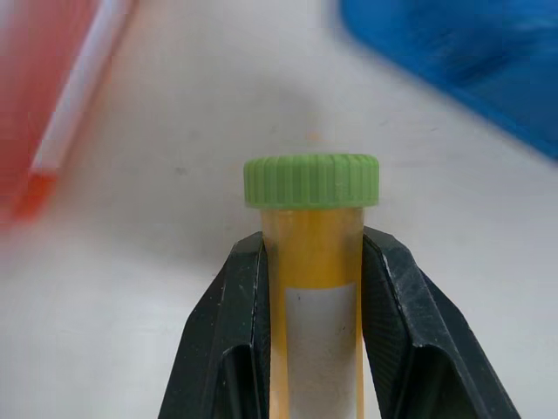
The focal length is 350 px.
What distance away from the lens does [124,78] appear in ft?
0.388

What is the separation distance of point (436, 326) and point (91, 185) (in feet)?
0.362

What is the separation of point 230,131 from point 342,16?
0.063 meters

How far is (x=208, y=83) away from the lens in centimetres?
12.3

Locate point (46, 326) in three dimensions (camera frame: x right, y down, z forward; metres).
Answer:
(-0.077, 0.039, 0.112)

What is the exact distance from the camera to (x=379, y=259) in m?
0.077

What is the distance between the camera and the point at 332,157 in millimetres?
78

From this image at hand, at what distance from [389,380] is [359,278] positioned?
26mm

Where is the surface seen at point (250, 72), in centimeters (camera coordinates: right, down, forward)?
(-1.1, -5.0, 12.5)

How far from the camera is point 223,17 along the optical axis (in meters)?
0.125

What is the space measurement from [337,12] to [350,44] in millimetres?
13

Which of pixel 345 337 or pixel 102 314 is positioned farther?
pixel 102 314

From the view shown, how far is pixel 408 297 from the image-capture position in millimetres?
66

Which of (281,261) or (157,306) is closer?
(281,261)

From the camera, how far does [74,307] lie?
0.114 metres

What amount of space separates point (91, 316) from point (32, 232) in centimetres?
3.4

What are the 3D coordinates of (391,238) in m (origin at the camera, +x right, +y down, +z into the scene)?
(0.027, 0.007, 0.086)

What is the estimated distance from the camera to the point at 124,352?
0.116m

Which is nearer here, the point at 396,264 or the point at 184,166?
the point at 396,264

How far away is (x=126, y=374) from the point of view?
116 mm
